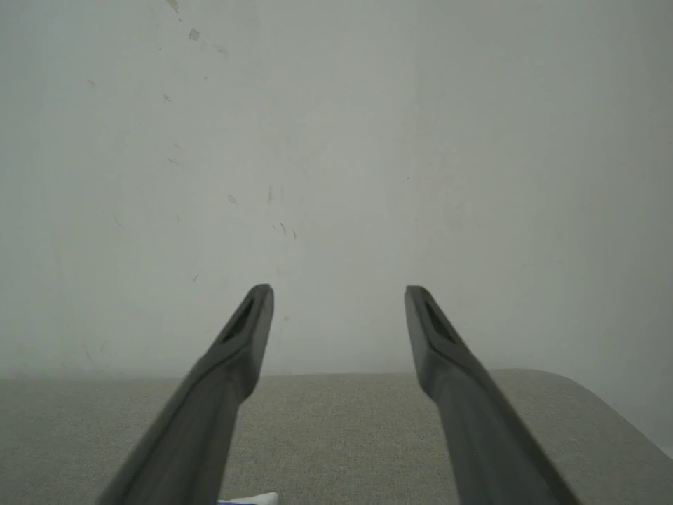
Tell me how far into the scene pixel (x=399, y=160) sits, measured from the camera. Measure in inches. roughly 20.3 in
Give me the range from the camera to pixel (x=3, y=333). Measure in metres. roughly 0.612 m
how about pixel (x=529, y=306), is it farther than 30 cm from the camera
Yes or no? yes
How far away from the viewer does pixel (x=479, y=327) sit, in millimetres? roughly 572 mm
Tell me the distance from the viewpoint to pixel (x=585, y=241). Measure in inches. roughly 20.9 in
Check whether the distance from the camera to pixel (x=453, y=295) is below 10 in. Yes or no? no
